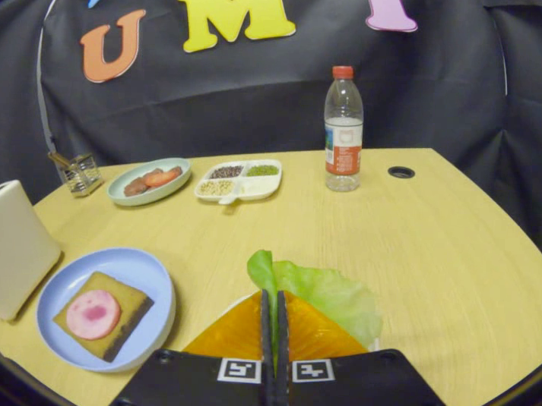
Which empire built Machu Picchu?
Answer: The Inca Empire
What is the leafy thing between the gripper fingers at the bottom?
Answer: A lettuce leaf
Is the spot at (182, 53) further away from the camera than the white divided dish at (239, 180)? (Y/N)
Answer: Y
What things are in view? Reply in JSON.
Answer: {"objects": ["table", "plastic bottle", "divided dish", "pale green plate with food", "blue plate with bread and a pink slice", "lettuce leaf", "small wire holder", "white object at the left edge", "colourful letters", "black backdrop", "gripper"]}
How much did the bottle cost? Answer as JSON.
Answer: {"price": null, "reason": "The photo can't show what the bottle cost."}
